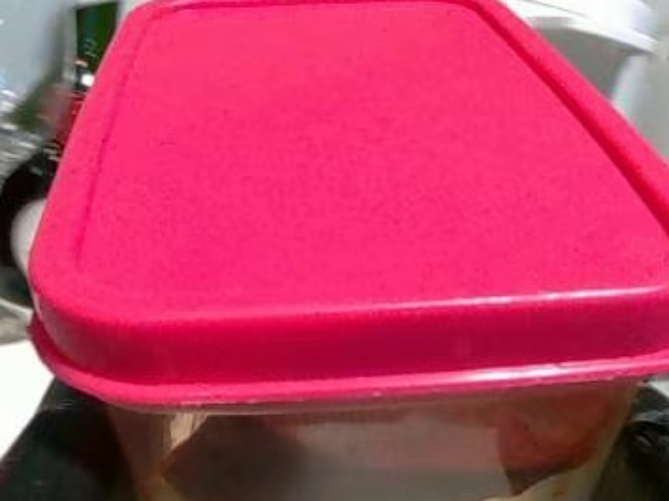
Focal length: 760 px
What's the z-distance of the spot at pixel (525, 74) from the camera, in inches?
around 4.1 inches
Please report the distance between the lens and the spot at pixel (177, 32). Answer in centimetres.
around 11.5 centimetres
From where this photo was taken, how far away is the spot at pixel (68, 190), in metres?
around 0.078 metres
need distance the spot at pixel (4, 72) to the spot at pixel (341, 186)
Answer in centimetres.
around 34.5 centimetres
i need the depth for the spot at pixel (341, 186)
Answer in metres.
around 0.080 metres
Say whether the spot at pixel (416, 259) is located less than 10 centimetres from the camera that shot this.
yep
